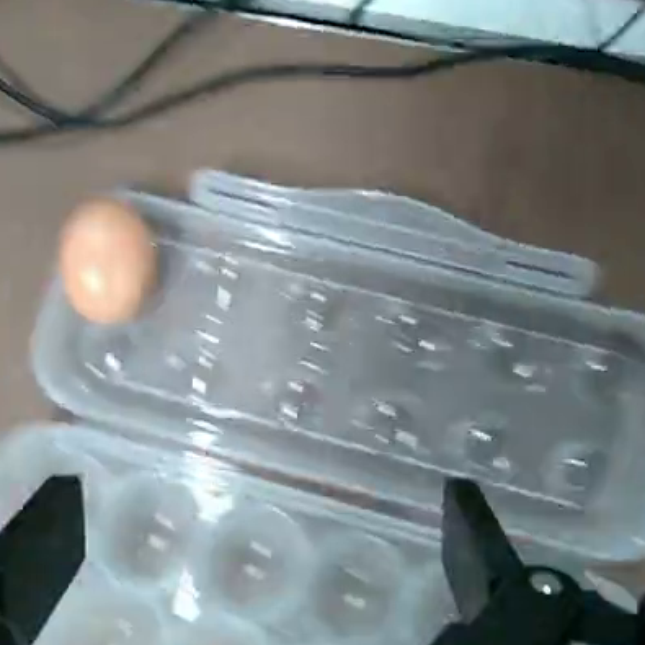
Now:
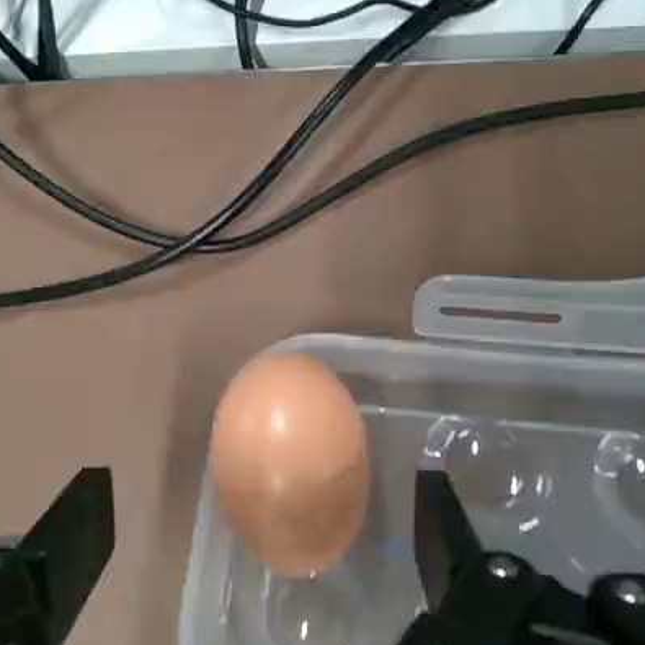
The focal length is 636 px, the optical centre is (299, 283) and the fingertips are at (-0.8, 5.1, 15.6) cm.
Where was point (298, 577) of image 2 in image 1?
[105, 328]
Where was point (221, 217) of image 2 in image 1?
[95, 105]
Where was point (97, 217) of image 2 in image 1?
[8, 91]
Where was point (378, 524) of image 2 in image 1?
[156, 305]
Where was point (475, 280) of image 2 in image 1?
[227, 175]
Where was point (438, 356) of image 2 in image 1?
[202, 216]
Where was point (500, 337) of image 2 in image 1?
[239, 211]
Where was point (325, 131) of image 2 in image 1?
[176, 53]
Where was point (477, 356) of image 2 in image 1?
[225, 220]
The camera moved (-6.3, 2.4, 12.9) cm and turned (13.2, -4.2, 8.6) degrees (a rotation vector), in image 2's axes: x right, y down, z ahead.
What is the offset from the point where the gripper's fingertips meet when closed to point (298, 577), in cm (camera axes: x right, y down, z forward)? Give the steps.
In image 1: (105, 328)
Lens distortion: small
Corrected for the turn = (105, 328) rotated by (-13.2, 4.2, -8.6) degrees = (167, 504)
Parallax in x = 167 − 298 = -131 px
Pixels from centre = 167 − 299 = -132 px
Depth = (focal length × move right − pixels from centre × move ahead) / parallax = (636 × (-6.3) − (-132) × 12.9) / (-131) = (-4006.8 − (-1702.8)) / (-131) = -2304 / (-131) = 17.6 cm
Right of the camera = (x − centre x) × depth / focal length = (298 − 299) × 17.6 / 636 = 0.0 cm
Down from the camera = (y − centre y) × depth / focal length = (577 − 283) × 17.6 / 636 = 8.1 cm
From the fingertips = (right, down, depth) − fingertips = (0.0, 8.1, 17.6) − (-0.8, 5.1, 15.6) = (0.8, 3.0, 2.0) cm
Between the fingers? no
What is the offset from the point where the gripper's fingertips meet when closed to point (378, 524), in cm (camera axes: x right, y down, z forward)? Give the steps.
In image 1: (156, 305)
Lens distortion: small
Corrected for the turn = (156, 305) rotated by (-13.2, 4.2, -8.6) degrees = (216, 472)
Parallax in x = 216 − 378 = -162 px
Pixels from centre = 216 − 299 = -83 px
Depth = (focal length × move right − pixels from centre × move ahead) / parallax = (636 × (-6.3) − (-83) × 12.9) / (-162) = (-4006.8 − (-1070.7)) / (-162) = -2936.1 / (-162) = 18.1 cm
Right of the camera = (x − centre x) × depth / focal length = (378 − 299) × 18.1 / 636 = 2.2 cm
Down from the camera = (y − centre y) × depth / focal length = (524 − 283) × 18.1 / 636 = 6.9 cm
From the fingertips = (right, down, depth) − fingertips = (2.2, 6.9, 18.1) − (-0.8, 5.1, 15.6) = (3.0, 1.8, 2.5) cm
Between the fingers? no
